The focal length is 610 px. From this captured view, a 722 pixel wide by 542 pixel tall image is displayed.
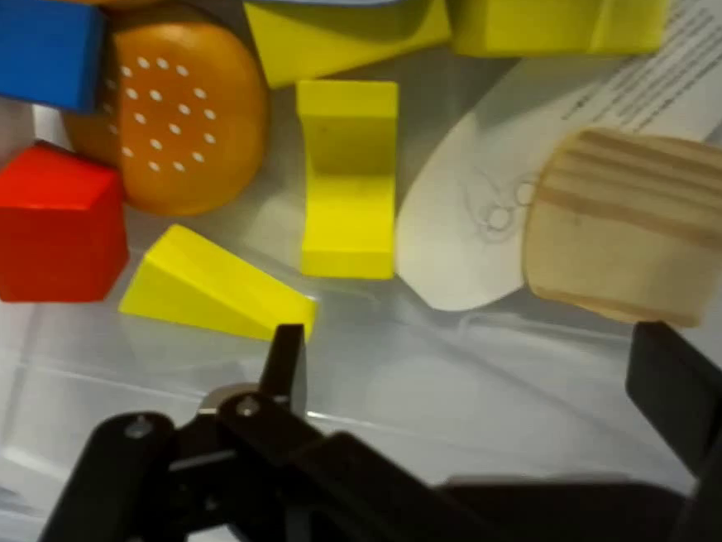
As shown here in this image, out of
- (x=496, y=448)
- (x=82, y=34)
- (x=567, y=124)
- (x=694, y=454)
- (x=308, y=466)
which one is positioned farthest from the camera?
(x=496, y=448)

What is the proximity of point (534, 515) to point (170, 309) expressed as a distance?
6.02 inches

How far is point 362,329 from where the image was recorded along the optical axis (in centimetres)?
24.9

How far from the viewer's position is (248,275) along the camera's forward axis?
0.225 metres

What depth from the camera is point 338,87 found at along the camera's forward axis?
191 millimetres

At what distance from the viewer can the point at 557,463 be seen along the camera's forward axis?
26.4 centimetres

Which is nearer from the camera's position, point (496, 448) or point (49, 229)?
point (49, 229)

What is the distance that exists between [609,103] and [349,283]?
0.371 feet

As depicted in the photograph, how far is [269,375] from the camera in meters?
0.128

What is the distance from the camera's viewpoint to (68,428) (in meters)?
0.297

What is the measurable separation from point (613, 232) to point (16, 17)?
200mm

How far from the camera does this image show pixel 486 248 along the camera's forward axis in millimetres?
226

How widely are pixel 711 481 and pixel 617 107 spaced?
0.147 meters

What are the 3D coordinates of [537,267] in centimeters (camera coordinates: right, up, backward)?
(6.2, 0.1, -21.5)

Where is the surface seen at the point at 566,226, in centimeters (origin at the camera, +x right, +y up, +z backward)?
(7.0, 1.5, -20.8)

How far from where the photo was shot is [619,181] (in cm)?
20.0

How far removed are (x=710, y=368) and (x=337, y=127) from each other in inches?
4.89

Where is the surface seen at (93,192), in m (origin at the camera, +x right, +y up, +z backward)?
(-0.085, 0.025, -0.193)

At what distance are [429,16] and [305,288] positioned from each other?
0.368ft

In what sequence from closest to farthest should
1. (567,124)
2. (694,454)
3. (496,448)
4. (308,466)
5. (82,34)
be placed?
(308,466), (694,454), (82,34), (567,124), (496,448)

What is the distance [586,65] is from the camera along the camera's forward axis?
198 mm

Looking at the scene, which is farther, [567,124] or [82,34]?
[567,124]
